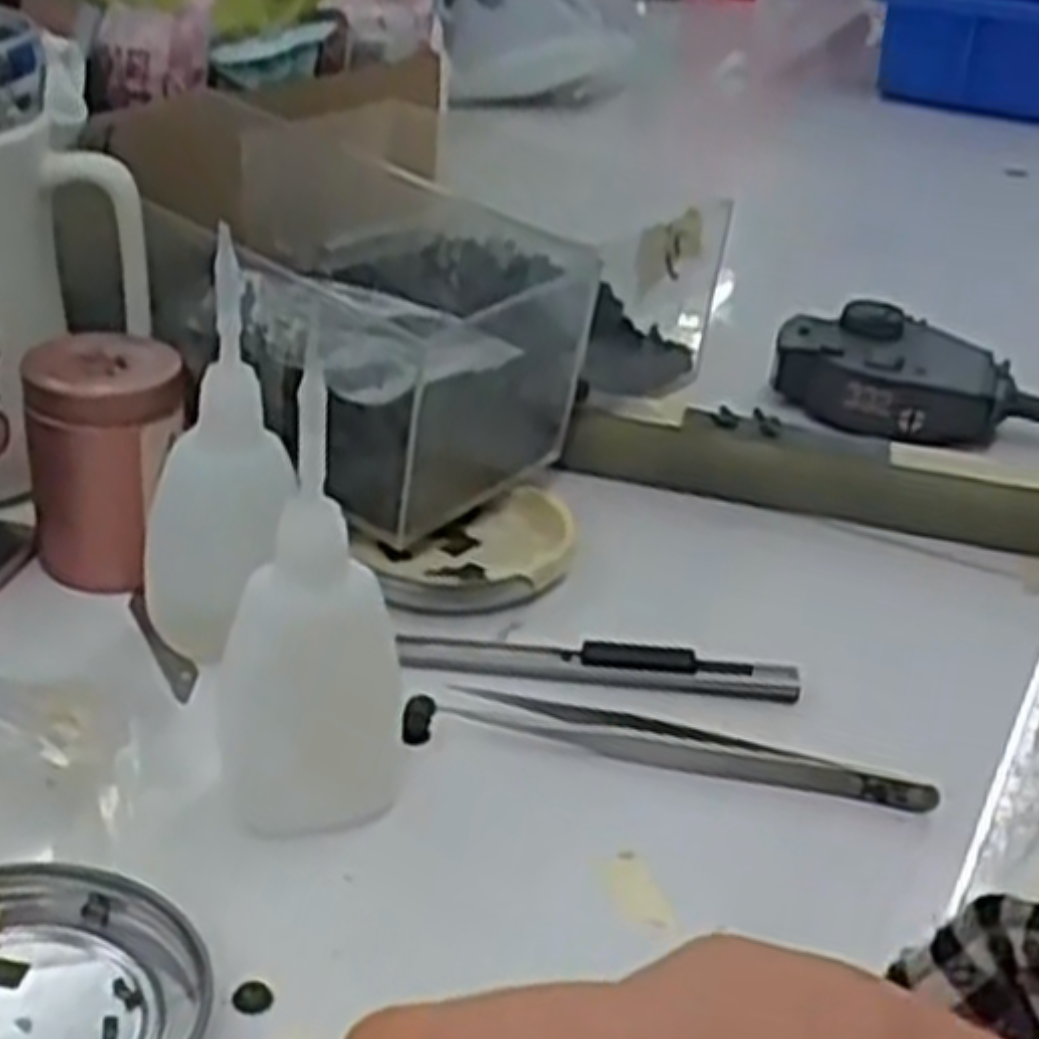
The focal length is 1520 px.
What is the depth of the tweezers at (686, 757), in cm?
39.7
